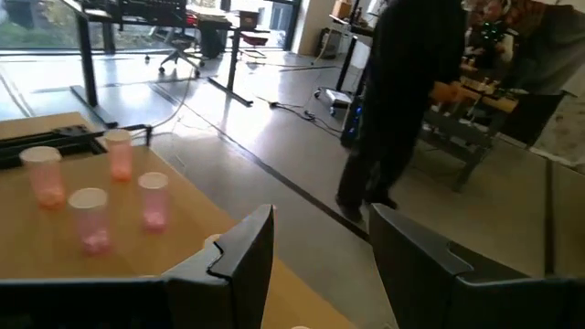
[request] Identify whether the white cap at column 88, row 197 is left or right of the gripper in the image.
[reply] I'd say left.
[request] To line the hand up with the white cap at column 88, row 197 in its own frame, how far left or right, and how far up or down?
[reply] The sideways and vertical offset from the gripper's axis to the white cap at column 88, row 197 is 7.6 inches left and 2.4 inches down.
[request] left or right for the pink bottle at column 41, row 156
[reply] Left for the pink bottle at column 41, row 156.
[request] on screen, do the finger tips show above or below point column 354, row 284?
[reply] In the 2D image, the finger tips are above point column 354, row 284.
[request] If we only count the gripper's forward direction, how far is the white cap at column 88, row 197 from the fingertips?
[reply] The white cap at column 88, row 197: 5.2 inches.
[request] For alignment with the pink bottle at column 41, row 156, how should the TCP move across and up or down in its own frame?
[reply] It's 10.1 inches left and 1.4 inches down in the gripper's frame.
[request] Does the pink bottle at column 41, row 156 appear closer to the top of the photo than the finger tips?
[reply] Yes.
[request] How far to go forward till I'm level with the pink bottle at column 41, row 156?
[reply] The pink bottle at column 41, row 156: 6.7 inches.
